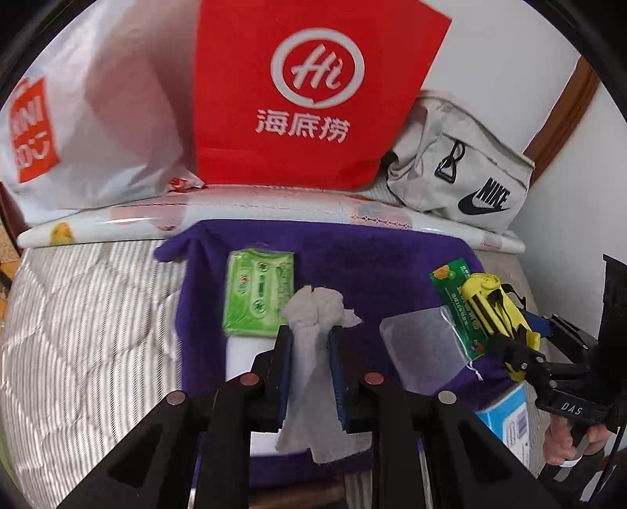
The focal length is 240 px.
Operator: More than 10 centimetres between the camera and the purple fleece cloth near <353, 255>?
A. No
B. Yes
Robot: B
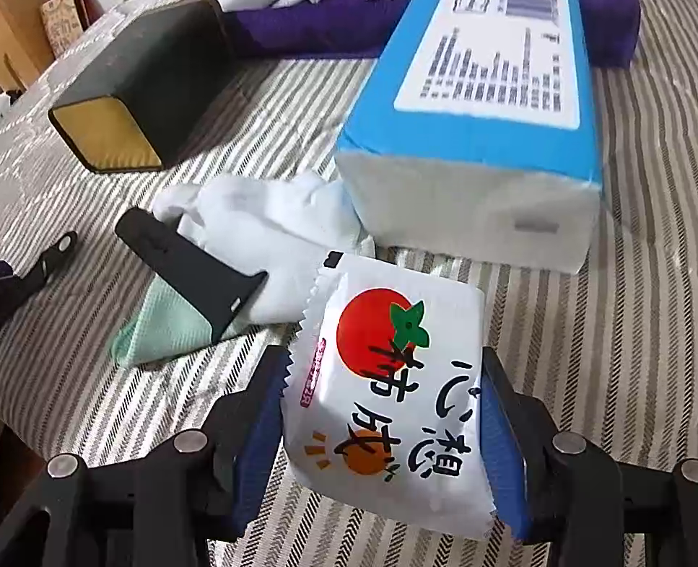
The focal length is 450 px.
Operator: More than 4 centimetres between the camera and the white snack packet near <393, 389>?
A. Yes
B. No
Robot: A
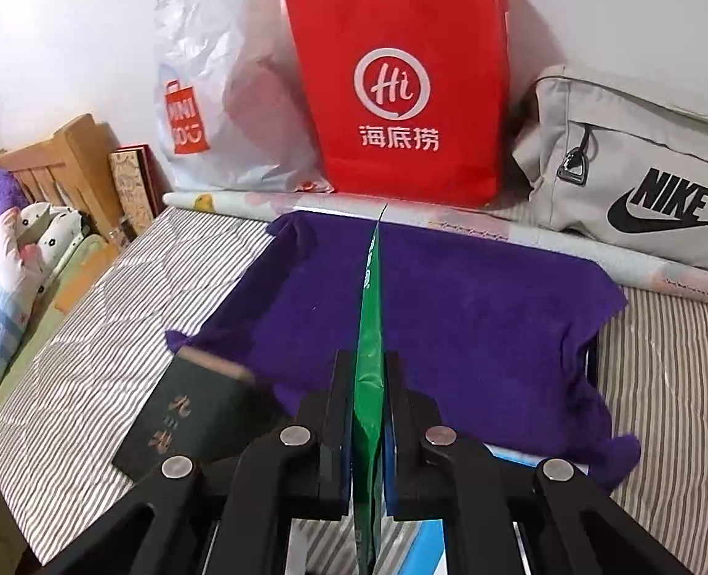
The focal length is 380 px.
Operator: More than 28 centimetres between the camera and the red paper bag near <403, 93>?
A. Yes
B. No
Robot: A
